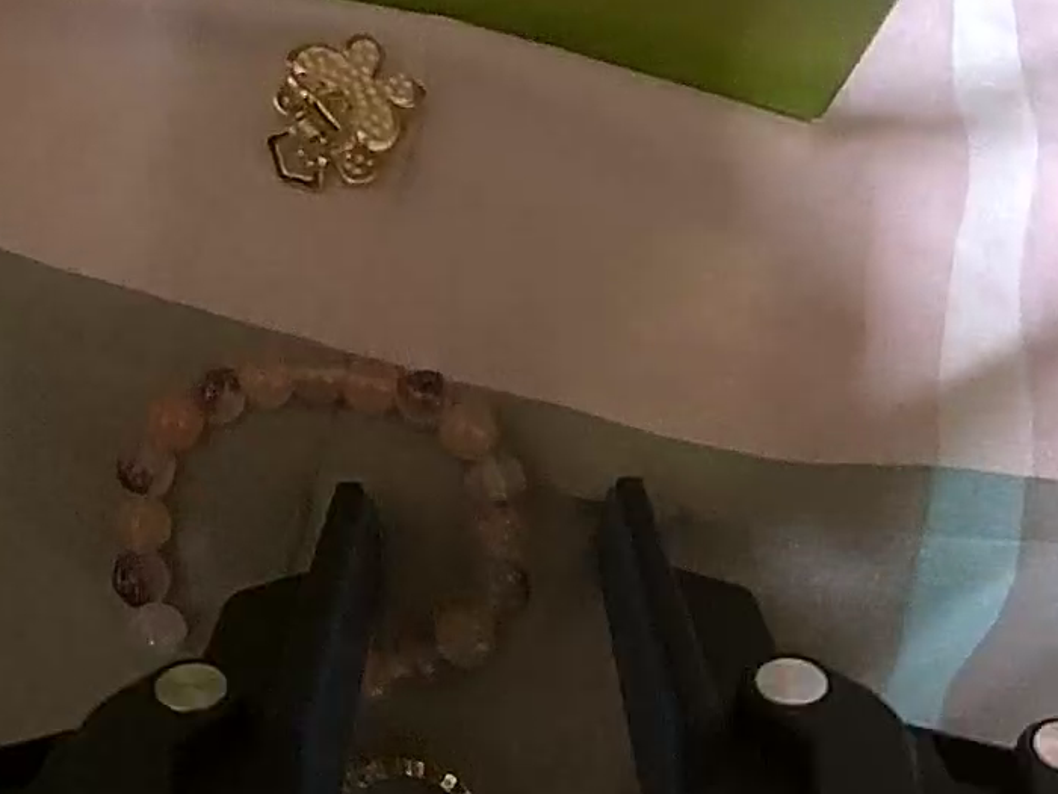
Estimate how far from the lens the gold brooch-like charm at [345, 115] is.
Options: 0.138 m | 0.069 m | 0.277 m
0.138 m
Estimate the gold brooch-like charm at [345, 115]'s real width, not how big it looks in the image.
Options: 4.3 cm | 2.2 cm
2.2 cm
